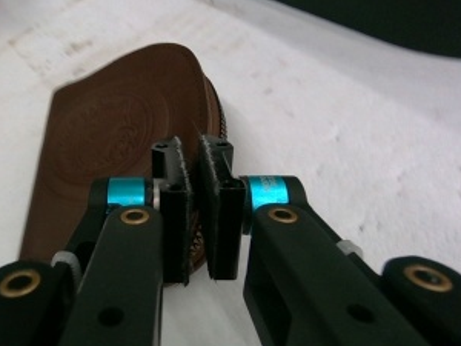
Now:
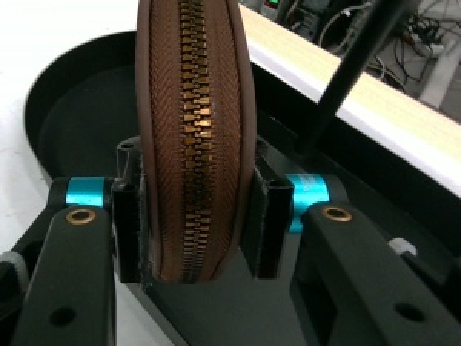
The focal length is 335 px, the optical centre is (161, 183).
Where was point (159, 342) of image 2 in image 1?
[307, 19]
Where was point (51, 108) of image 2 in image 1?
out of view
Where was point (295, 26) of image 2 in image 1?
out of view
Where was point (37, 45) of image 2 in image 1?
out of view
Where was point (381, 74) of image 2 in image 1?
out of view
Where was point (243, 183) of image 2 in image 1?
on the gripper
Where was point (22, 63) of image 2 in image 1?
out of view
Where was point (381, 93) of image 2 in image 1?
out of view
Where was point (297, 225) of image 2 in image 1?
on the gripper
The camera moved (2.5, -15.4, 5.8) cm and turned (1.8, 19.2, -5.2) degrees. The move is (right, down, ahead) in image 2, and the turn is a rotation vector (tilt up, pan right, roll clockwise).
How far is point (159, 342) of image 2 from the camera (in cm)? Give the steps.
Match in image 1: (307, 19)
Lens distortion: small
Without the rotation = (307, 19) rotated by (-1.8, -19.2, 5.2) degrees = (198, 53)
Shift in y = 53 - 342 = -289 px
Pixels from centre = 53 - 183 = -130 px
Depth = (focal length × move down - pixels from centre × move ahead) / shift = (335 × (-15.4) - (-130) × 5.8) / (-289) = (-5159 - (-754)) / (-289) = -4405 / (-289) = 15.2 cm
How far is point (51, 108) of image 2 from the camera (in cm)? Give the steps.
Match in image 1: out of view, so can't triangulate
Depth ≈ 22.7 cm
